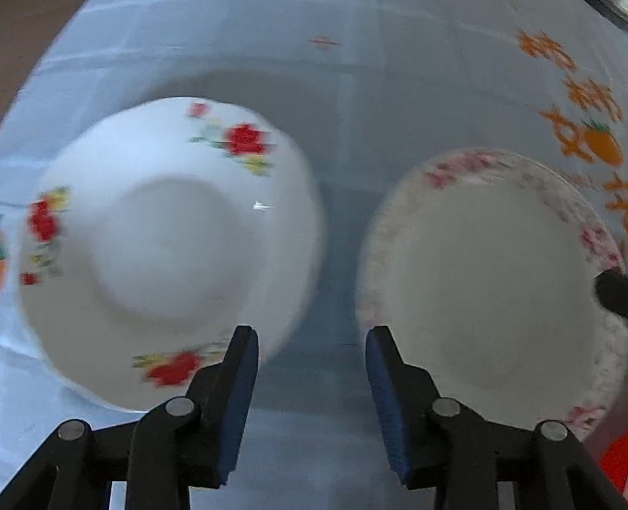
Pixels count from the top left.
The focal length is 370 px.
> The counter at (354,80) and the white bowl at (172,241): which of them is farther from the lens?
It would be the counter.
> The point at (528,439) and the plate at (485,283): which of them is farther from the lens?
It would be the plate at (485,283).
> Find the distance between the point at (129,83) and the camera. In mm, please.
It's roughly 247 mm from the lens.
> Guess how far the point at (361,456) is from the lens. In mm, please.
That's 170 mm.
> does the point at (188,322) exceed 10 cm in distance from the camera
Yep
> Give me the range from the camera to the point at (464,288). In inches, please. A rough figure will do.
The point at (464,288) sits about 8 in away.
